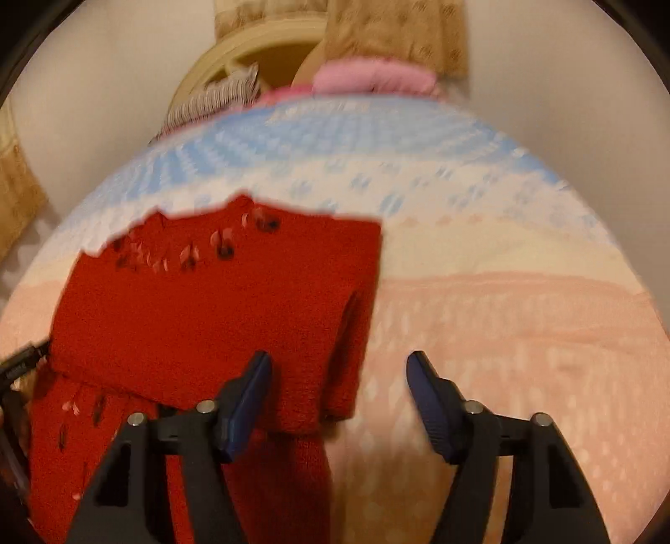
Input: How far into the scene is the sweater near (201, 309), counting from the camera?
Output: 16.7 centimeters
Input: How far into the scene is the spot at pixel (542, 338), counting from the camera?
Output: 13.6 centimeters
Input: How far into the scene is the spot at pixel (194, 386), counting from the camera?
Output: 12.3 centimeters
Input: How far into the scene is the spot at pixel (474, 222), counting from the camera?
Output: 22.1 centimeters
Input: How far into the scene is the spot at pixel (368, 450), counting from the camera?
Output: 11.3 centimeters
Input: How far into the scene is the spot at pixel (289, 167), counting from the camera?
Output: 32.8 centimeters
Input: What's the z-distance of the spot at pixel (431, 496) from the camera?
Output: 9.0 centimeters
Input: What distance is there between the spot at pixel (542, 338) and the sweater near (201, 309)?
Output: 24.4 centimeters
